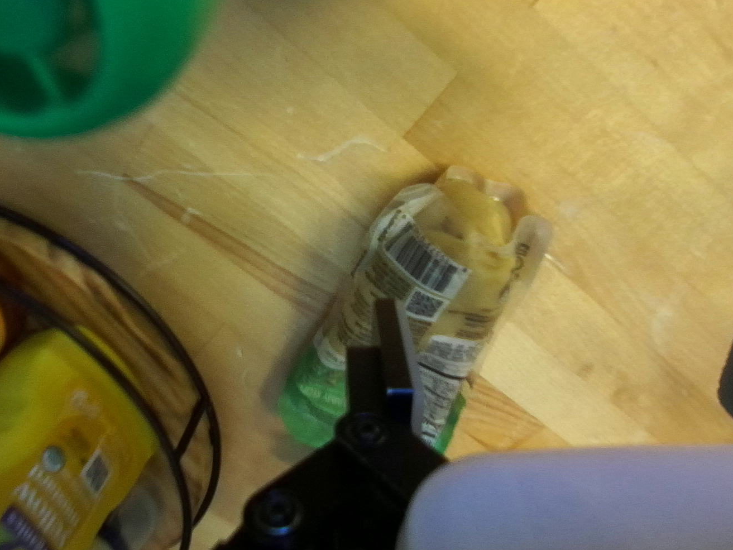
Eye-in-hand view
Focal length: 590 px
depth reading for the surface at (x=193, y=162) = 220 mm.
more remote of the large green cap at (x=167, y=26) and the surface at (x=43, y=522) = The surface at (x=43, y=522).
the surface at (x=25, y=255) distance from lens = 215 mm.
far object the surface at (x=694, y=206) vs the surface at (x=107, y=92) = The surface at (x=694, y=206).
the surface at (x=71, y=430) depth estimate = 200 mm.
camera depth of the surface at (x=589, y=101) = 199 mm.
